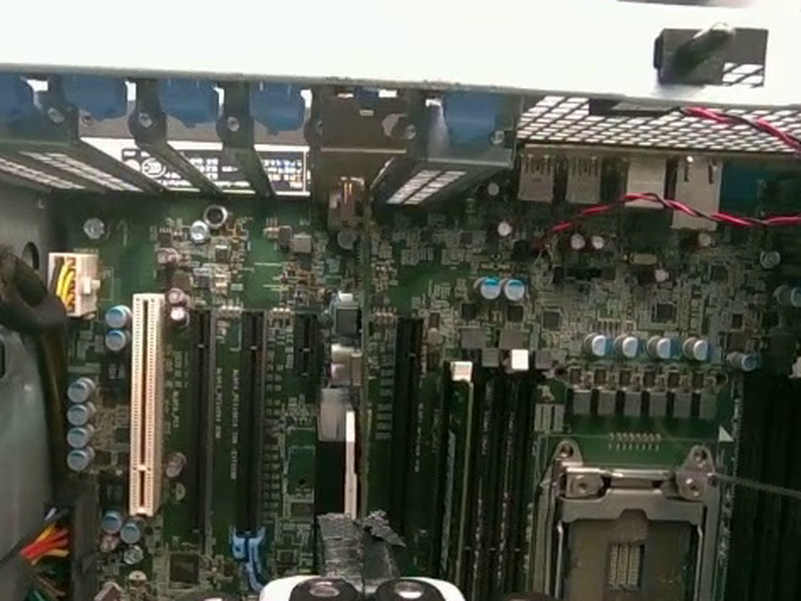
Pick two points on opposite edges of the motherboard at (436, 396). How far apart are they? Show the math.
Physical span ≈ 27.2 cm
Opposite edges: (71, 383), (742, 407)
Span in pixels = √((742 - 71)² + (407 - 383)²) = 671 px
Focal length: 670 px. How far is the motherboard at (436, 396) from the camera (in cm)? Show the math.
Distance from the camera = focal length × physical span / span in pixels = 670 × 27.2 / 671 = 27.2 cm
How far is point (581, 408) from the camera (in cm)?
26.8
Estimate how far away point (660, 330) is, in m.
0.269
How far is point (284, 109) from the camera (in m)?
0.144
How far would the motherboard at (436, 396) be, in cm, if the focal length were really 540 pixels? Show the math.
Distance from the camera = focal length × physical span / span in pixels = 540 × 27.2 / 671 = 21.9 cm
